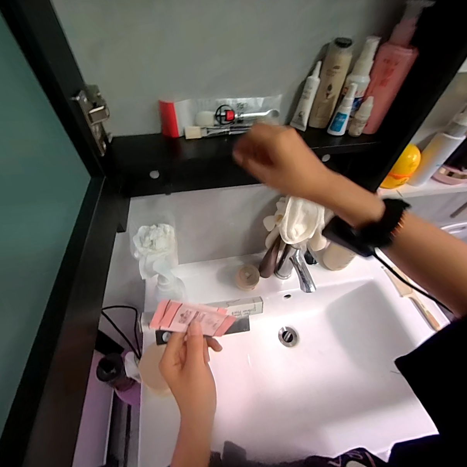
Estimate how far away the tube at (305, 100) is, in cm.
35.9
